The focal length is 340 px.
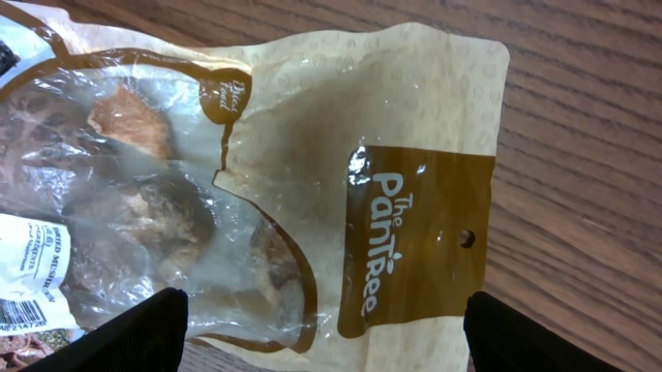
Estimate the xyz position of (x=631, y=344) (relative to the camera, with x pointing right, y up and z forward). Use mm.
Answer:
(130, -69, 143)

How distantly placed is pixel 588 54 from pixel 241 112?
0.137 m

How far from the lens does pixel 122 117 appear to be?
0.420 feet

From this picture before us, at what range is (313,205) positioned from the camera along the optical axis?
0.430 ft

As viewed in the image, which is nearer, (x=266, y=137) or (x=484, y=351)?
(x=484, y=351)

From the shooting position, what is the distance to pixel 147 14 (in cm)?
13.7

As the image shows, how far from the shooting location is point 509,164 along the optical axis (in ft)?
0.448

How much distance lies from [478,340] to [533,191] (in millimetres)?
78

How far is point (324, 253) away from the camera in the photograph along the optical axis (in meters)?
0.132

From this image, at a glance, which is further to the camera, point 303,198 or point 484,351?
point 303,198

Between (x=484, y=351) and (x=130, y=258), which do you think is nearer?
(x=484, y=351)

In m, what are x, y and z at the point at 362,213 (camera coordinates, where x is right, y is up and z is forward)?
(0.013, -0.011, 0.130)

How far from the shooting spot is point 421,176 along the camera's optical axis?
0.132 meters

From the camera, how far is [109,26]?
5.42 inches

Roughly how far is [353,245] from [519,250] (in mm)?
72

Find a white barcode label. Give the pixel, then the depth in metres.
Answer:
(25, 274), 0.128 metres

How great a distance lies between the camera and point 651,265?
0.139 m

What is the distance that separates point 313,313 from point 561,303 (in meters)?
0.106
